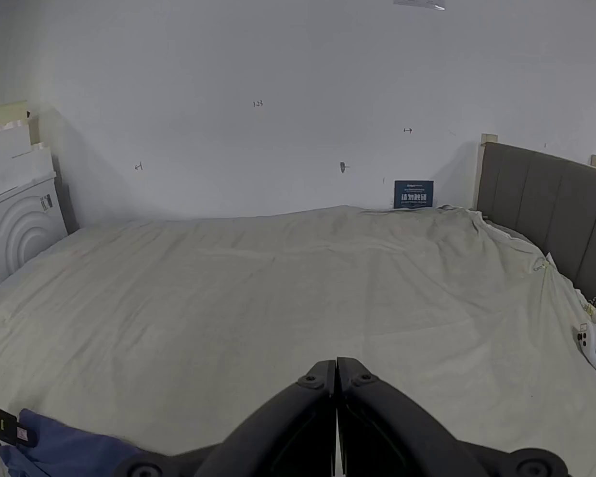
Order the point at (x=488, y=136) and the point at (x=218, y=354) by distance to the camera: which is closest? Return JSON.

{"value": "point at (x=218, y=354)"}

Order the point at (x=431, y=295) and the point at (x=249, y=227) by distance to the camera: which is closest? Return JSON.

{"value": "point at (x=431, y=295)"}

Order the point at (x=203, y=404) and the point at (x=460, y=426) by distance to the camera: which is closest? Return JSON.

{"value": "point at (x=460, y=426)"}

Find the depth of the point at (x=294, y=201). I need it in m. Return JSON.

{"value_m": 1.173}

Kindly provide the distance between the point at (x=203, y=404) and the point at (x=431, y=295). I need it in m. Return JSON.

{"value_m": 0.471}

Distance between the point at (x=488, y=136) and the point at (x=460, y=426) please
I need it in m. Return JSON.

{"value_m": 1.065}

